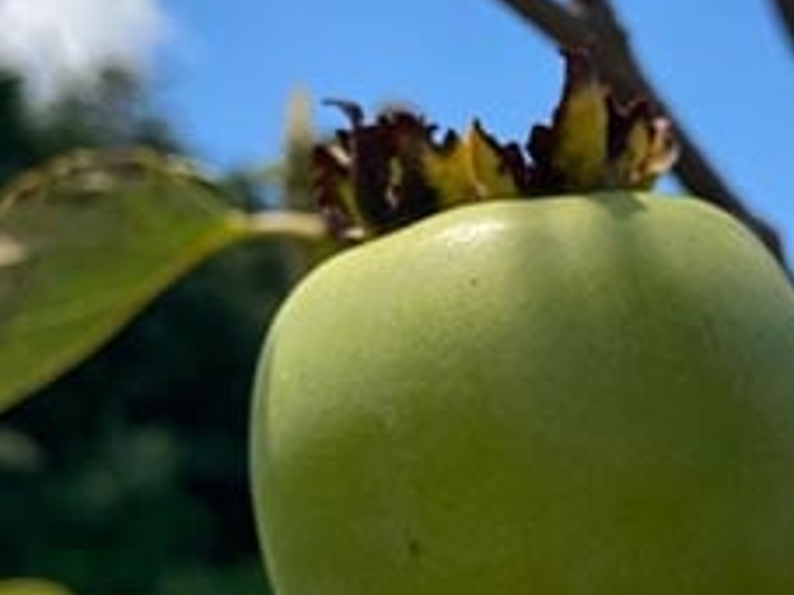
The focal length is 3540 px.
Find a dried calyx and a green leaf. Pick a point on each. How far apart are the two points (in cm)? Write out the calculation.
Dried calyx: pixel (487, 166), depth ≈ 36.8 cm
Green leaf: pixel (12, 309), depth ≈ 40.8 cm
Gap in the image plane ≈ 5.7 cm
Depth gap = 40.8 − 36.8 = 4.0 cm
Total distance = √(gap in the image plane² + depth gap²) = √(5.7² + 4.0²) = 7.0 cm
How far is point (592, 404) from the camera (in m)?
0.321
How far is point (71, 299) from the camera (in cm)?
40.9
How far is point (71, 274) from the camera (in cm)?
40.8
